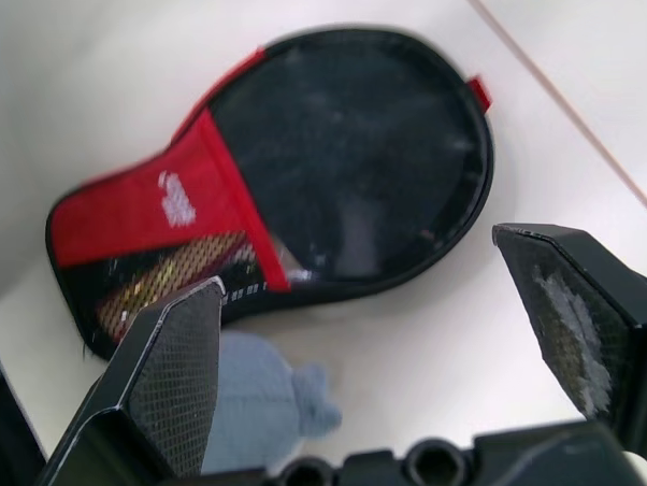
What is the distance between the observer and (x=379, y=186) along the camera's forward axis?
26.7 cm

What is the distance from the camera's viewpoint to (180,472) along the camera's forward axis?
6.9 cm

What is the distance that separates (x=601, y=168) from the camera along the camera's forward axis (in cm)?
28.8

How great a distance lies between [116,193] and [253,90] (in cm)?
10.8

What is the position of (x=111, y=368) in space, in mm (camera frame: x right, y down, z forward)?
(-34, 20, 67)

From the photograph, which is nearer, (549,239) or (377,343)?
(549,239)

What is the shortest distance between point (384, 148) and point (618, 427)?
0.226 m

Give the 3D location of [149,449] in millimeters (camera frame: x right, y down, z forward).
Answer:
(-27, 32, 64)

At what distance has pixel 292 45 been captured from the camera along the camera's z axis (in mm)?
282

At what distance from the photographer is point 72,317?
0.832ft

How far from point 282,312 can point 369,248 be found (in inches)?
2.56

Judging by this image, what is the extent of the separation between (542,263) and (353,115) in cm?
21.5

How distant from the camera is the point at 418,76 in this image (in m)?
0.282

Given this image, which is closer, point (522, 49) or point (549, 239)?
point (549, 239)

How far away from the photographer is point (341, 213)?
262mm

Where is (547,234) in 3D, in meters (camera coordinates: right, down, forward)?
(0.043, -0.002, 0.081)

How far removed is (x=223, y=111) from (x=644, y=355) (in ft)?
0.850

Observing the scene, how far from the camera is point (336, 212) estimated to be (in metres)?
0.262

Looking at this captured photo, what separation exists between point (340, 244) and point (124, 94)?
0.182 metres

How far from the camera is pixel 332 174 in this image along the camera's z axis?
0.268m

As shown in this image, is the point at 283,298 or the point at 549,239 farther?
the point at 283,298
